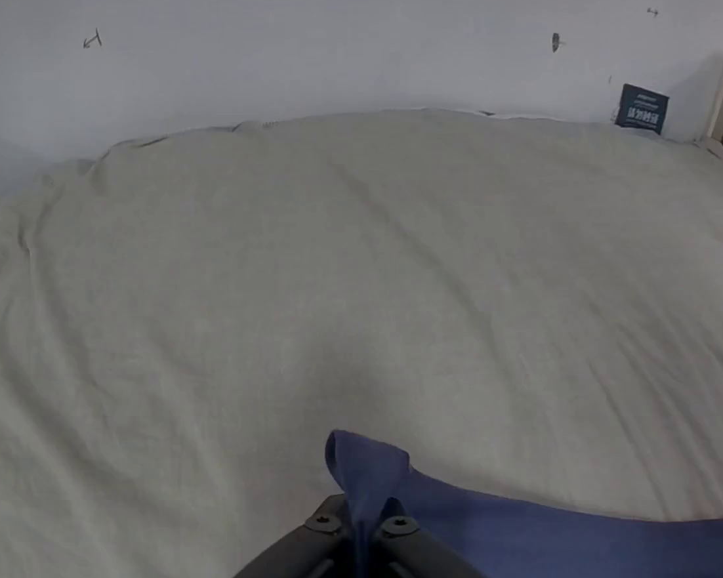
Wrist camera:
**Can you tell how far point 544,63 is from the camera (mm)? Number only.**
682

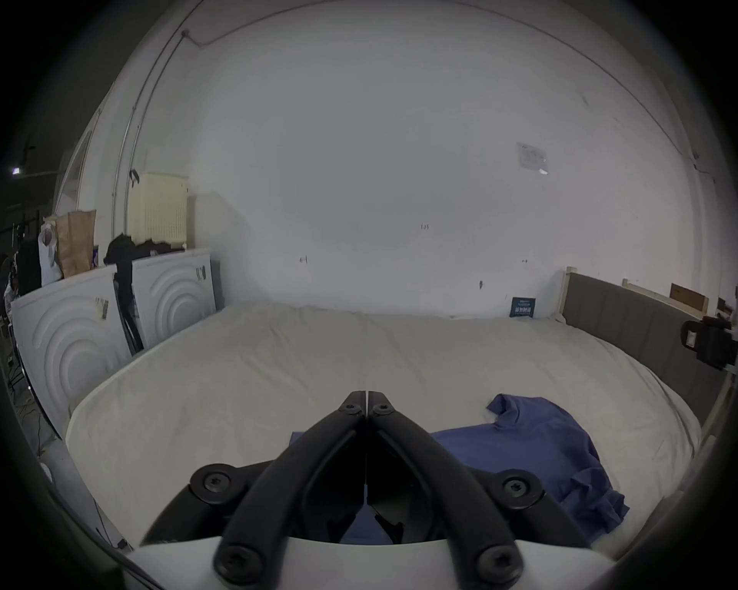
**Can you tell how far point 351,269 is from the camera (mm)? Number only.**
1148

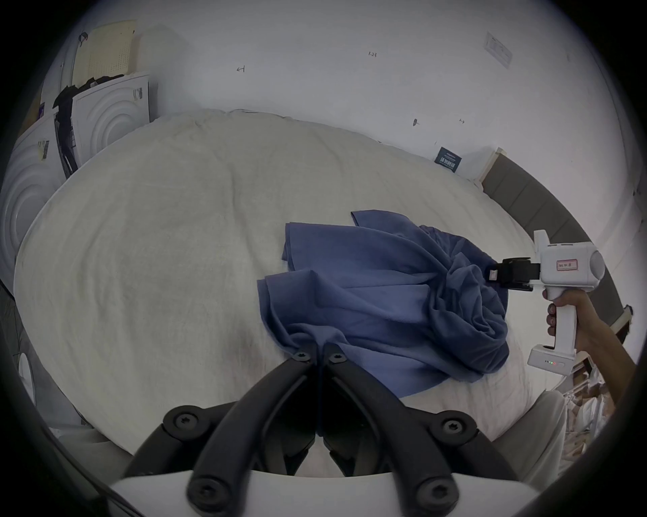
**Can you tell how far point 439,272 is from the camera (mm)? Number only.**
221

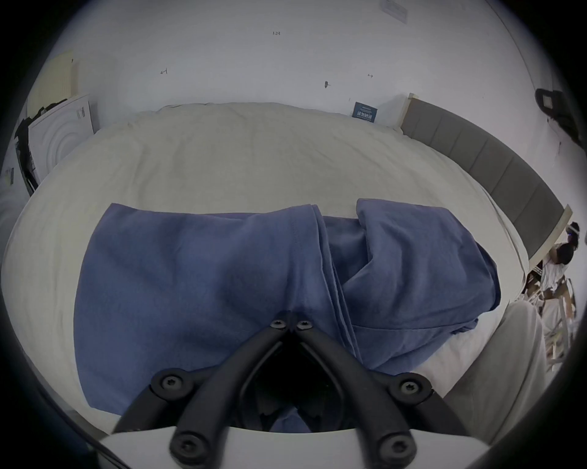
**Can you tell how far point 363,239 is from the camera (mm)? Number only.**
142

